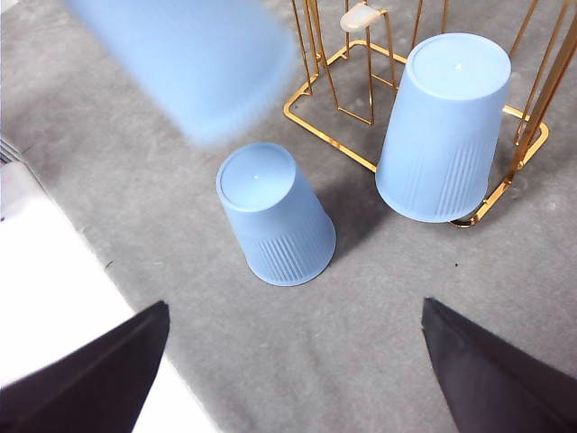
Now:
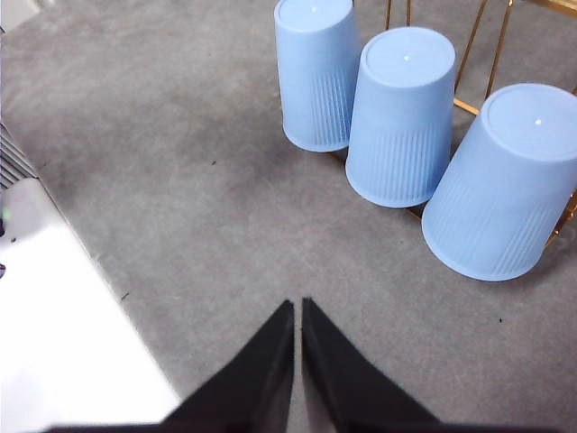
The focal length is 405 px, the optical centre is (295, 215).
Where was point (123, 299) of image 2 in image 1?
[107, 267]
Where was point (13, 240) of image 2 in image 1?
[2, 219]
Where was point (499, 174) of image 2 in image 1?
[427, 116]
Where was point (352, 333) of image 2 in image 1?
[320, 284]
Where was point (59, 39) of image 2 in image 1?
[38, 28]
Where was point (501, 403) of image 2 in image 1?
hidden
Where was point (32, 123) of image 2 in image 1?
[16, 109]
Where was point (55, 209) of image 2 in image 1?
[40, 189]
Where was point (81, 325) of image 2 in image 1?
[69, 293]
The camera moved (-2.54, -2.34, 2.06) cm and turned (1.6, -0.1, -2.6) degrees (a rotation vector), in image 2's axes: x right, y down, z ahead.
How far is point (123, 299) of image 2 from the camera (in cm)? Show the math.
Match in image 1: (107, 267)
Lens distortion: small
Without the rotation = (107, 267) rotated by (-1.6, 0.1, 2.6) degrees = (105, 270)
Disparity in y = 270 - 299 = -29 px
Pixels from centre = 270 - 215 = 55 px
Depth = (focal length * move down - pixels from centre * move ahead) / disparity = (405 * (-2.34) - 55 * 2.06) / (-29) = (-947.7 - 113.3) / (-29) = -1061 / (-29) = 36.6 cm
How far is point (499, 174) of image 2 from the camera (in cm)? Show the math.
Match in image 1: (427, 116)
Lens distortion: small
Without the rotation = (427, 116) rotated by (-1.6, 0.1, 2.6) degrees = (431, 134)
Disparity in x = 431 - 499 = -68 px
Pixels from centre = 431 - 295 = 136 px
Depth = (focal length * move right - pixels from centre * move ahead) / disparity = (405 * (-2.54) - 136 * 2.06) / (-68) = (-1028.7 - 280.16) / (-68) = -1308.86 / (-68) = 19.2 cm
